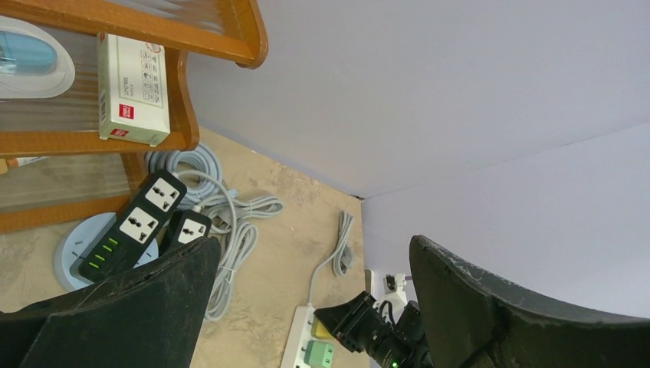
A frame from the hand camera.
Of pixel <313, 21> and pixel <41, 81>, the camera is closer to pixel <41, 81>.
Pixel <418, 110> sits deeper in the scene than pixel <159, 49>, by 23.7 cm.
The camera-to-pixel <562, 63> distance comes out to 49.0 cm.
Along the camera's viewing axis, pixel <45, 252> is 38.0 cm out.
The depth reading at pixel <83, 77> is 31.4 cm.
